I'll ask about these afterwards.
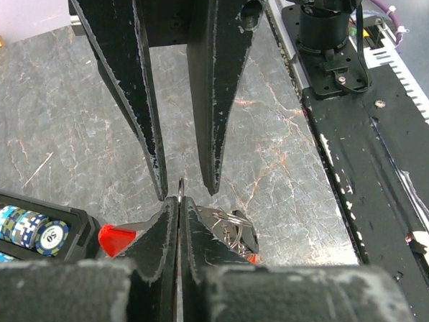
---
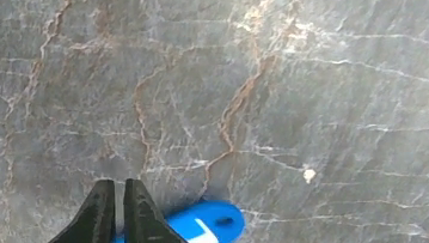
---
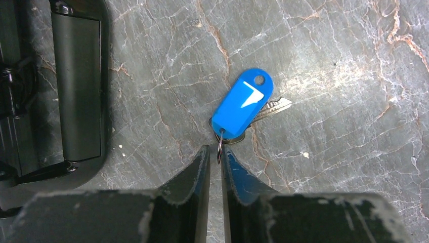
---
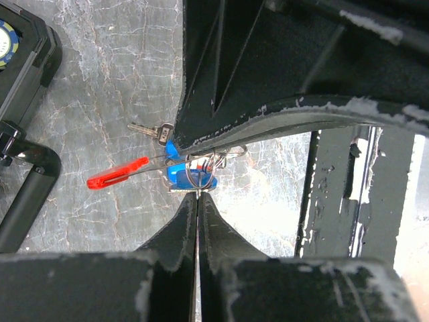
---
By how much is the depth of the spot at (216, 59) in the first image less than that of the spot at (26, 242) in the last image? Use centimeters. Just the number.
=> 18.4
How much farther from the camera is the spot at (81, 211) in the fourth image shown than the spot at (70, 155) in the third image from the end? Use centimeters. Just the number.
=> 15.0
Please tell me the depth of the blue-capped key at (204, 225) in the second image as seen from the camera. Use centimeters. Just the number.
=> 16.0
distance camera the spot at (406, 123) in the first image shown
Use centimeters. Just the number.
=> 37.5
